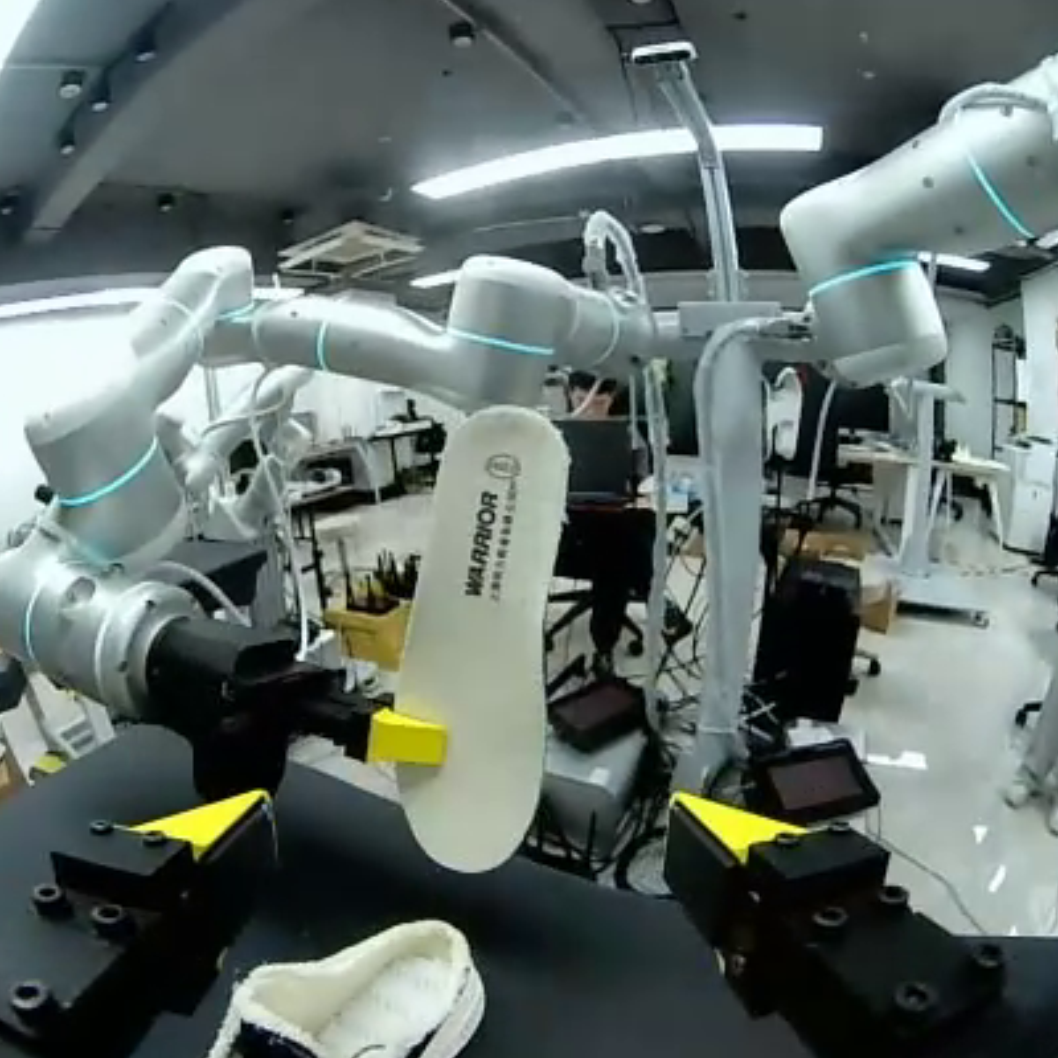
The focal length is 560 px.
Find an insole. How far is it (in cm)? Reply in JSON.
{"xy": [472, 678], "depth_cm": 28.2}
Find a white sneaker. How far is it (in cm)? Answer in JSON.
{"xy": [305, 1054], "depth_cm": 16.5}
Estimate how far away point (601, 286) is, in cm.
78.0
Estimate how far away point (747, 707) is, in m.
1.251
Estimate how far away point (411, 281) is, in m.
5.507
